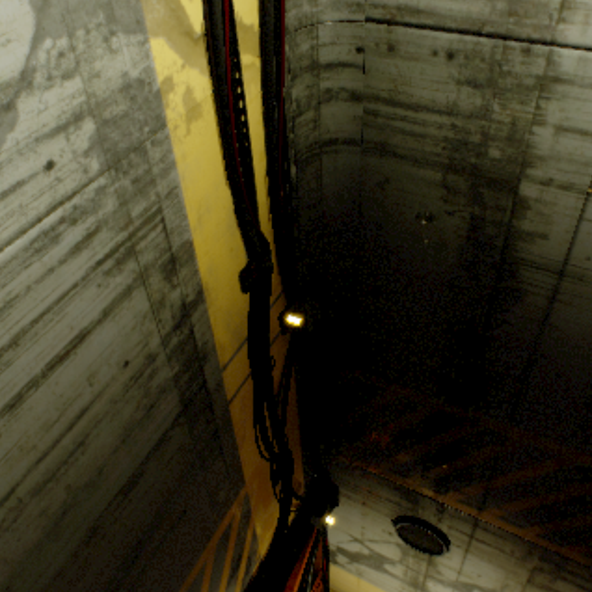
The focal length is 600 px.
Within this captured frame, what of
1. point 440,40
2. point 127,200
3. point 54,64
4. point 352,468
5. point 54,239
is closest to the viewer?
point 54,64

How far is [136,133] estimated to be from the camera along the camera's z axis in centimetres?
303

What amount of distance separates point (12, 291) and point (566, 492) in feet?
20.1

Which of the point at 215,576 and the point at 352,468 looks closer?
the point at 215,576

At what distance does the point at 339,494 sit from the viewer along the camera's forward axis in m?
9.18

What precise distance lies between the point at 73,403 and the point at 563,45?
3.61 m

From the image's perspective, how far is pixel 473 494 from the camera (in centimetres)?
743

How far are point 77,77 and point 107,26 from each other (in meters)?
0.28

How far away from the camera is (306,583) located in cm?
1059

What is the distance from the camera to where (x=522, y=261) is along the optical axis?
4865mm

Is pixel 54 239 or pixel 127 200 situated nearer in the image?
pixel 54 239

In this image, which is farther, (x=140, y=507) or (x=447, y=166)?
(x=447, y=166)

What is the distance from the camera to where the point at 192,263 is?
3.87 m

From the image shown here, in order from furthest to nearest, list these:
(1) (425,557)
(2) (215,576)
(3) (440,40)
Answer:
(1) (425,557)
(2) (215,576)
(3) (440,40)

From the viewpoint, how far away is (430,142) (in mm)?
4545

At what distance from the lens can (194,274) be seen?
12.9 ft

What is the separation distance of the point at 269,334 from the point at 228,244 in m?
1.19

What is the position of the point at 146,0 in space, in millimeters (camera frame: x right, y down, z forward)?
(-717, -1415, 2802)

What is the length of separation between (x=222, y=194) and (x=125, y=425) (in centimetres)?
160

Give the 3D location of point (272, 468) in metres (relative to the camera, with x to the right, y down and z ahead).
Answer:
(-0.25, 1.83, 6.44)

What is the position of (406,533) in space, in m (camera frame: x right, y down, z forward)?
(1.62, 3.45, 8.82)

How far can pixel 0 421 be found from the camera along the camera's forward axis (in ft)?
9.21

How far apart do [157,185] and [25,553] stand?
6.96 feet
